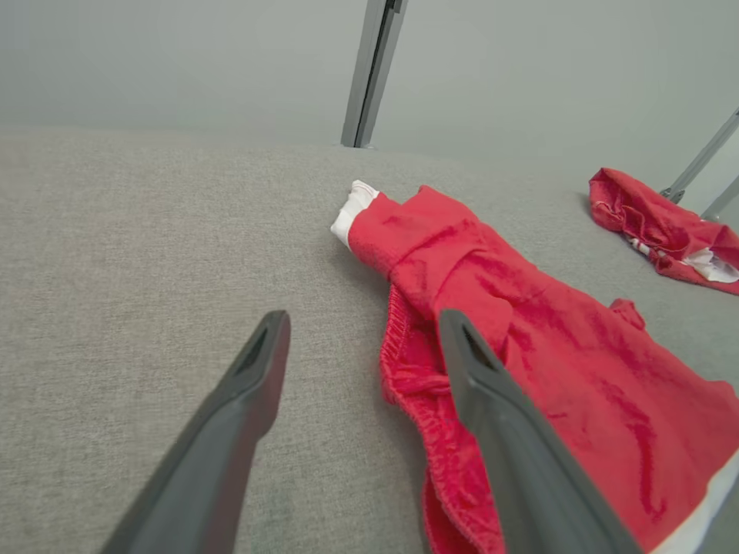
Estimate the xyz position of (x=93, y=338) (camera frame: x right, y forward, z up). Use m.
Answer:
(-0.148, 0.199, -0.033)

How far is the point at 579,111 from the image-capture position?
85.7cm

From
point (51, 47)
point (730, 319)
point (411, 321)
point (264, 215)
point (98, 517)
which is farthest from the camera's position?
point (51, 47)

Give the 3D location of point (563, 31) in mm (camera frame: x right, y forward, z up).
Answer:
(372, 721, 470)

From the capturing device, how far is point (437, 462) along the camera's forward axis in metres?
0.167

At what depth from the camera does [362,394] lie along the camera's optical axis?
215mm

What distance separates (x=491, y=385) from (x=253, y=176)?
0.327 meters

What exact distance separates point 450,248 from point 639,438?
0.173 m

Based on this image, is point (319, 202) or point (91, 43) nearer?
point (319, 202)

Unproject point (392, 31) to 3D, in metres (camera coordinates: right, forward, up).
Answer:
(0.039, 0.650, 0.417)

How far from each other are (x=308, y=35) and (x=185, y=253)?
0.511 m

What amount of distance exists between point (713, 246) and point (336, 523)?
0.507m

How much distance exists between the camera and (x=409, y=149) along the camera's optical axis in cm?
82.0

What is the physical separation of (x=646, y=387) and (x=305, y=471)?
0.783 feet

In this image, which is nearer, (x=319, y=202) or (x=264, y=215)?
(x=264, y=215)

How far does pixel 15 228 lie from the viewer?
24.1 centimetres

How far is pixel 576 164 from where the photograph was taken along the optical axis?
969 millimetres

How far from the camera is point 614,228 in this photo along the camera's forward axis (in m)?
0.443

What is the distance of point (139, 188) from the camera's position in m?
0.301

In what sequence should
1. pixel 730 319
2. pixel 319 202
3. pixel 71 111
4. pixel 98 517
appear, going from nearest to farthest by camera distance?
pixel 98 517
pixel 319 202
pixel 730 319
pixel 71 111

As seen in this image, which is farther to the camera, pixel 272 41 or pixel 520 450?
pixel 272 41

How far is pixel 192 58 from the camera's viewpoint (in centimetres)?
58.5

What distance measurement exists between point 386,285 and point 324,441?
0.123 meters
